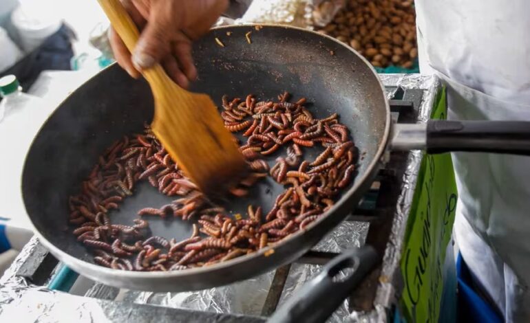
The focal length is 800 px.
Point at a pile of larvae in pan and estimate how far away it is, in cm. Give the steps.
Position in the image: (193, 203)
Opposite edges: (73, 232), (354, 146)
Size in the image = √((354 - 73)² + (232 - 146)²) = 294 px
Physical size ≈ 23.0 cm
Depth = focal length × physical size / size in the image = 800 × 23.0 / 294 = 62.6 cm
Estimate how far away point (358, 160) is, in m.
0.621
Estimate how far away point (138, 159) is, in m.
0.674
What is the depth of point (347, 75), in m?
0.651
